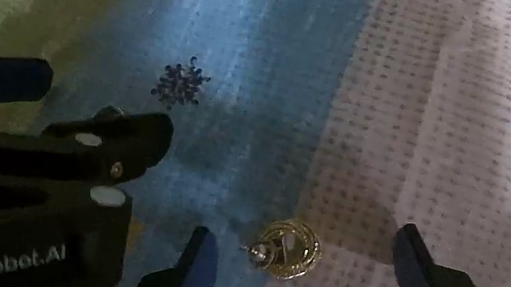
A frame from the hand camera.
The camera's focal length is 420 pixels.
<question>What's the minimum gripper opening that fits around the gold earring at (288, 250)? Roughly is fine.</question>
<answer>I'd put it at 2 centimeters.</answer>
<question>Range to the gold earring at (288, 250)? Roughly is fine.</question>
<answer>13 centimeters from the camera.</answer>
